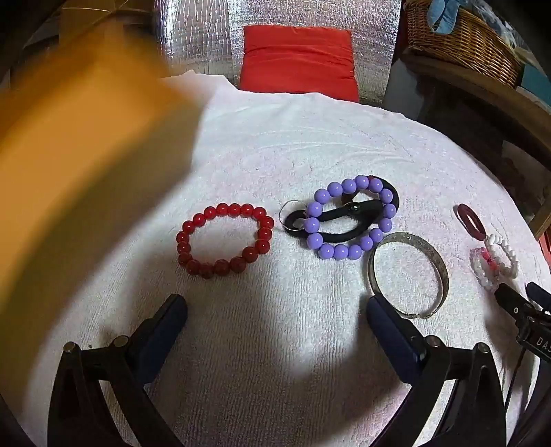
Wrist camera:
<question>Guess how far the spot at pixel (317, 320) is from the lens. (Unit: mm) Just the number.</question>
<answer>102</answer>
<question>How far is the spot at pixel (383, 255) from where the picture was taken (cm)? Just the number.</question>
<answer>12.9</answer>
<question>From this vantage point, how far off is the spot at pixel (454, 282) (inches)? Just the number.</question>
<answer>4.4</answer>
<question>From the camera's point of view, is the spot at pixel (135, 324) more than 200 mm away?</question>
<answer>no</answer>
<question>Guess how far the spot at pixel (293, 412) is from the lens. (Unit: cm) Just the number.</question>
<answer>7.1</answer>
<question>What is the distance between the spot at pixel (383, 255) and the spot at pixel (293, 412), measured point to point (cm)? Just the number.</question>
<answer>11.0</answer>
